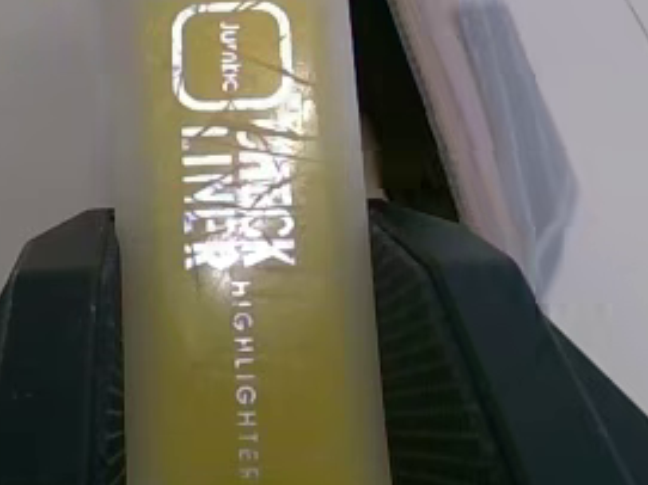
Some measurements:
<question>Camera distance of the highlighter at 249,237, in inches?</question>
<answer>About 3.4 in.</answer>
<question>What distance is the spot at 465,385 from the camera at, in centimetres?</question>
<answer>About 6.9 cm.</answer>
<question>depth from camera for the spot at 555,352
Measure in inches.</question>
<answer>About 2.9 in.</answer>
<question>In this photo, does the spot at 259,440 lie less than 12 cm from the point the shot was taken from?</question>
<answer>Yes.</answer>
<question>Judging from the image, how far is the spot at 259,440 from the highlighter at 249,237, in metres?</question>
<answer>About 0.018 m.</answer>
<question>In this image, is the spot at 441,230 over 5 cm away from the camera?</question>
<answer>Yes.</answer>
